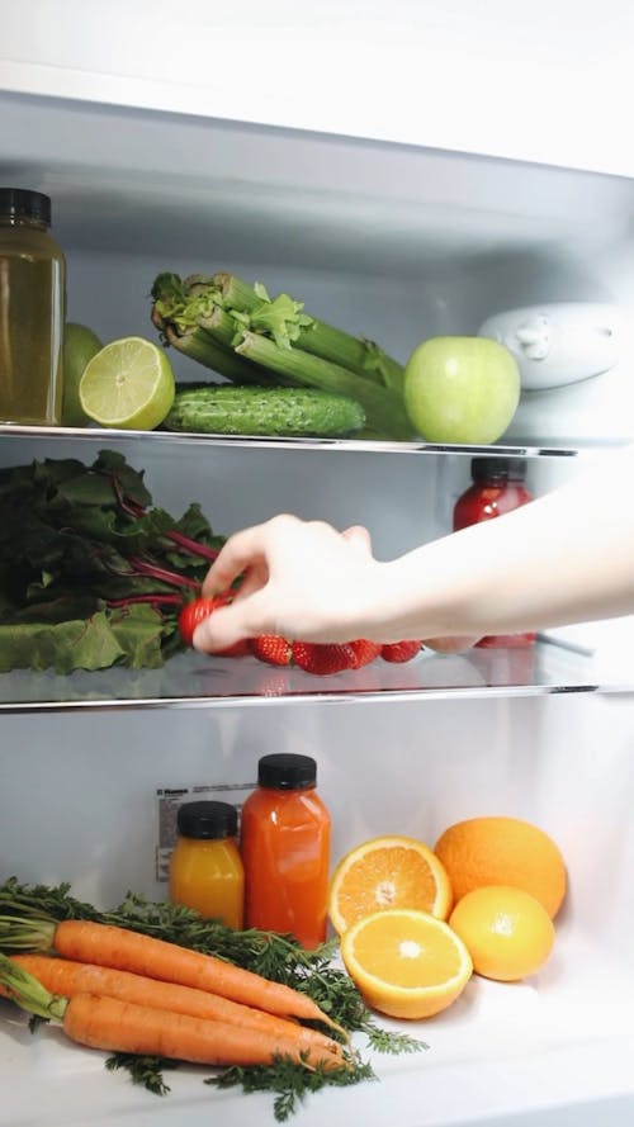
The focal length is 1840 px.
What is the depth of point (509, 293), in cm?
131.4
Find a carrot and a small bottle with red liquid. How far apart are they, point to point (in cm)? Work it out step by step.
Carrot: at (174, 965), depth ≈ 117.2 cm
Small bottle with red liquid: at (495, 503), depth ≈ 126.6 cm
Gap across the image ≈ 36.5 cm
Depth gap = 126.6 - 117.2 = 9.4 cm
Total distance = sqrt(gap across the image^2 + depth gap^2) = sqrt(36.5^2 + 9.4^2) = 37.7 cm
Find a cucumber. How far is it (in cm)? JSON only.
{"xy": [264, 412], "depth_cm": 114.8}
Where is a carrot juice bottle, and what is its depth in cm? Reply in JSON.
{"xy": [287, 850], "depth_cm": 123.9}
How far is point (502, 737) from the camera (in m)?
1.378
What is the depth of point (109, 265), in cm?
127.5
